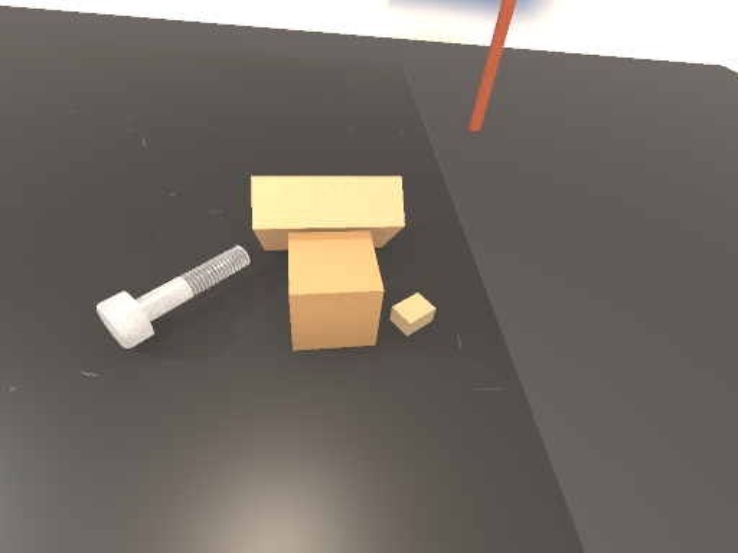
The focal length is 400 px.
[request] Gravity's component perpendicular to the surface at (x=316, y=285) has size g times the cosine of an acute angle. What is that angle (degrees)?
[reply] 1 degree
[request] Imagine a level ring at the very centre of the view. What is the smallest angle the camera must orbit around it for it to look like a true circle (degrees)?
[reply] 47 degrees
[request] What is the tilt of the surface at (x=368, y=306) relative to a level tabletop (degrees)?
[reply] 90 degrees
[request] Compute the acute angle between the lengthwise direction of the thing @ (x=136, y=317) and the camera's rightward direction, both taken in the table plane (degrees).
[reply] 50 degrees
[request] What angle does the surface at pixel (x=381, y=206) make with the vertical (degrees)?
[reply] 49 degrees
